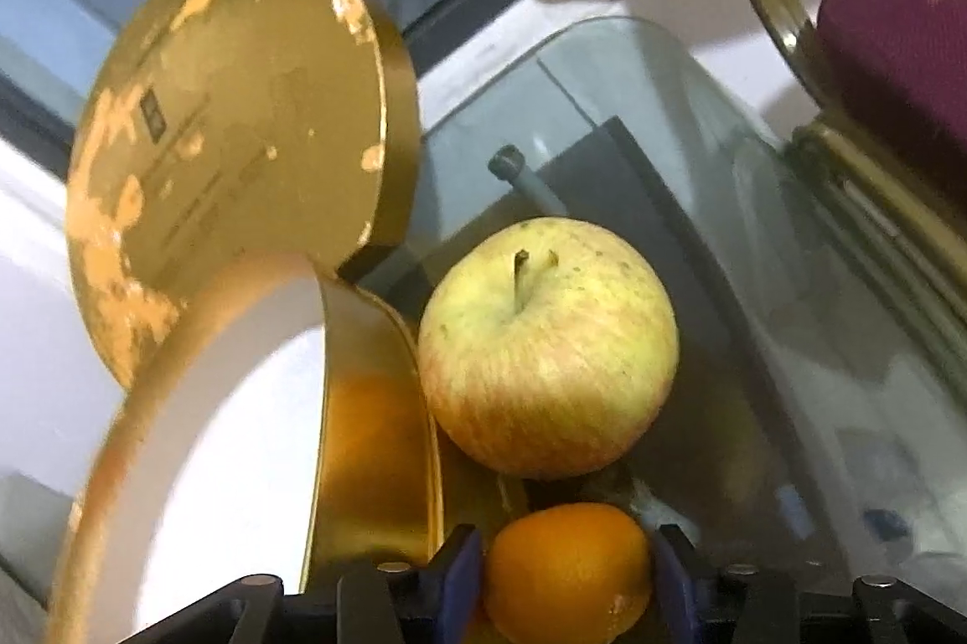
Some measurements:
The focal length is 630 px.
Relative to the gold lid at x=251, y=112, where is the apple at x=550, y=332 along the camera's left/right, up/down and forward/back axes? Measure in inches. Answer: right by 7.8, down by 6.6 and back by 6.7
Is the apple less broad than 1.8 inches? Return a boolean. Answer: False
